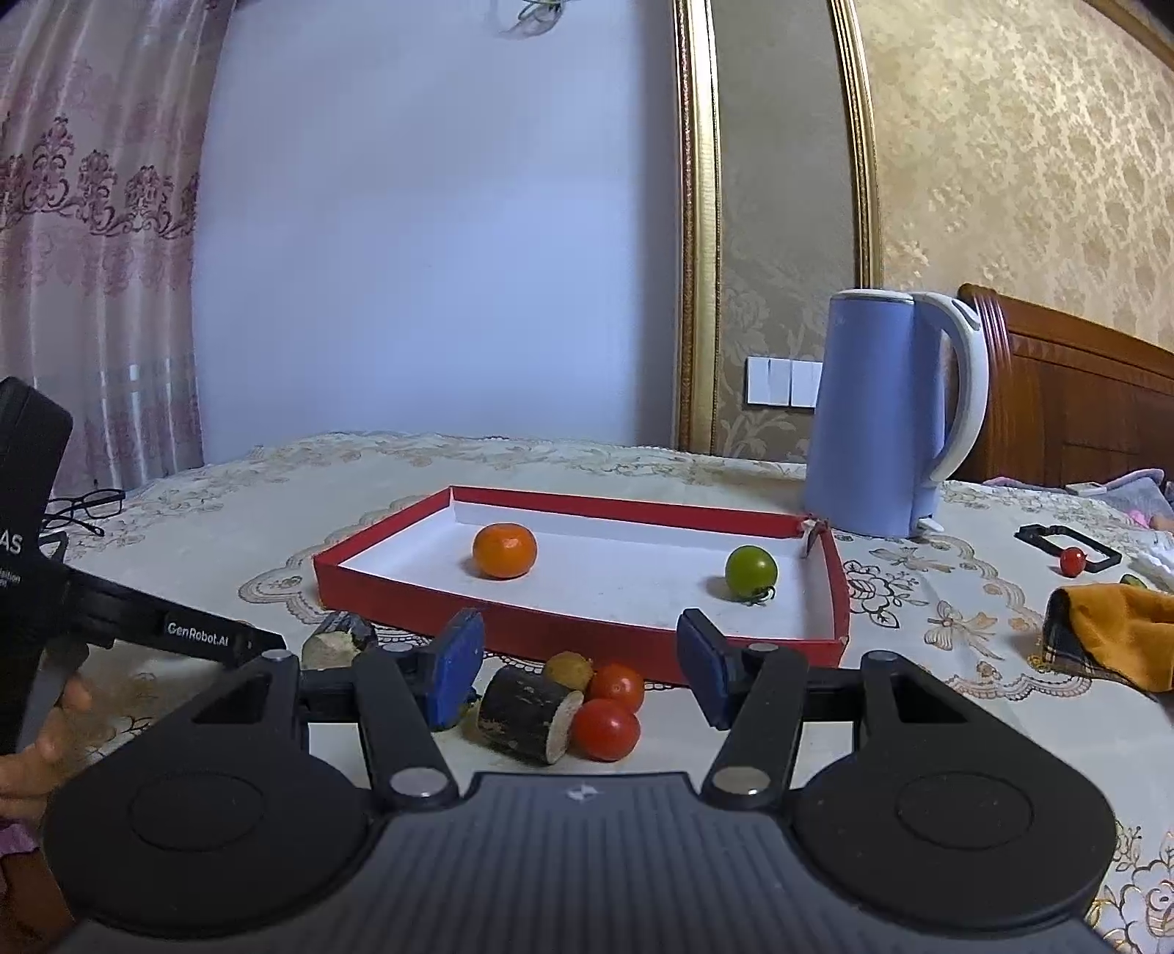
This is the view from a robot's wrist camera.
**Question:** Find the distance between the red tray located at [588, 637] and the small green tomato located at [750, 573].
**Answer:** About 130 millimetres.

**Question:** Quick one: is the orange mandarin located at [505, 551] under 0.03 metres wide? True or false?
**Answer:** false

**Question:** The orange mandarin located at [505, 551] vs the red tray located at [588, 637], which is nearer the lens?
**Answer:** The red tray is the nearer one.

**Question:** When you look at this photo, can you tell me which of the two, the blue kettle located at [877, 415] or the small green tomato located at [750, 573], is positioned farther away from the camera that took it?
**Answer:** The blue kettle is the farther one.

